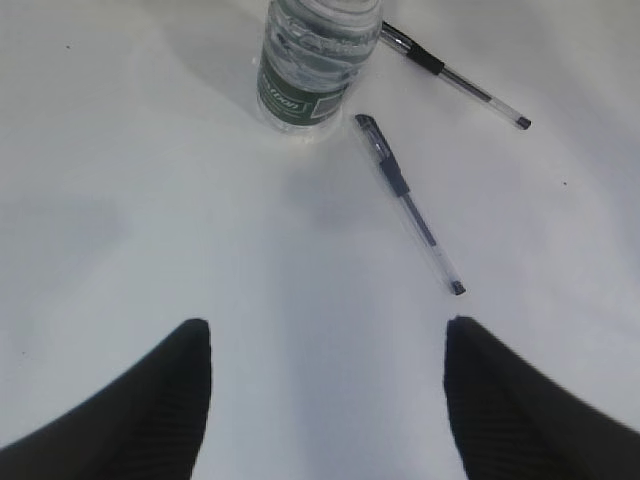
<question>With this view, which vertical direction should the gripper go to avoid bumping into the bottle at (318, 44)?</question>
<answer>down</answer>
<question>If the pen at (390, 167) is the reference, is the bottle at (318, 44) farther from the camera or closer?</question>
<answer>closer</answer>
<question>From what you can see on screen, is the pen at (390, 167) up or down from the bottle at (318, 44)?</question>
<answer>down</answer>
